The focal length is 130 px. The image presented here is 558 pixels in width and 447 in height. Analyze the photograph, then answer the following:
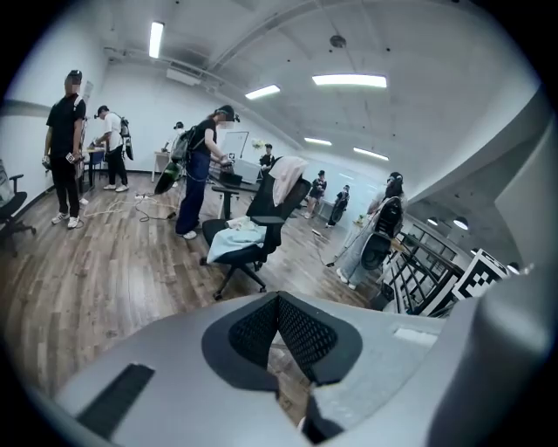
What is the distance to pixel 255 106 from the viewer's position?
12.121ft

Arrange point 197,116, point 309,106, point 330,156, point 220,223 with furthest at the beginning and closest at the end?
point 330,156, point 309,106, point 197,116, point 220,223

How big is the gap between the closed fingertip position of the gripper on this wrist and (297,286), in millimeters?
1405

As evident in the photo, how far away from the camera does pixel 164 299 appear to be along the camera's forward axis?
702mm

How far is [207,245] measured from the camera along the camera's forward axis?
1427 millimetres

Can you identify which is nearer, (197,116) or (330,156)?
(197,116)

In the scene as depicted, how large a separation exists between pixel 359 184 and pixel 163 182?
18.636ft

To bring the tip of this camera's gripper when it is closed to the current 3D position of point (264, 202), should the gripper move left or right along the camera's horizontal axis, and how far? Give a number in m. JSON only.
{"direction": "left", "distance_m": 0.125}

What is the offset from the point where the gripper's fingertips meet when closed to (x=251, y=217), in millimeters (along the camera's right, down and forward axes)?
(-146, -94, 581)

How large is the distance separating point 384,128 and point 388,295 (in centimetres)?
469.4

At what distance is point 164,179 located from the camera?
1061mm

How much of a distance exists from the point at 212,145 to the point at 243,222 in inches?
34.31

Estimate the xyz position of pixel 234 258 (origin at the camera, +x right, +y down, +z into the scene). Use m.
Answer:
(-0.265, 0.209, 0.787)

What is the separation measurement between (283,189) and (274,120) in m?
5.067

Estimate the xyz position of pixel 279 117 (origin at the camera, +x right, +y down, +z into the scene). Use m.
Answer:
(0.074, -4.286, 4.377)

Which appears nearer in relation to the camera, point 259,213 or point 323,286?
point 259,213

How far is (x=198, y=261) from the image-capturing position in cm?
116.8

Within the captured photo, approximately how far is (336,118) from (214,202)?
486.3cm

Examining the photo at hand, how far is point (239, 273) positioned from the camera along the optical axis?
1.241 metres

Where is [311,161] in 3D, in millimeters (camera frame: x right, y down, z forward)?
(1590, -3003, 5693)

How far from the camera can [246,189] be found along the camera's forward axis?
123.6 cm

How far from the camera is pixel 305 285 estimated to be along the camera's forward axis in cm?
141.8

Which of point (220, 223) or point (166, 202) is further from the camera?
point (166, 202)

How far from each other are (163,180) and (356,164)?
585.3 centimetres

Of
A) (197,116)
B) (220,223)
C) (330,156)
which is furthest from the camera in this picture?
(330,156)

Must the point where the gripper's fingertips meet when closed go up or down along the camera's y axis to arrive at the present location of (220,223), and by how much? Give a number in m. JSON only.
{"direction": "up", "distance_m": 0.065}

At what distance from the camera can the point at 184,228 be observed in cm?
135.9
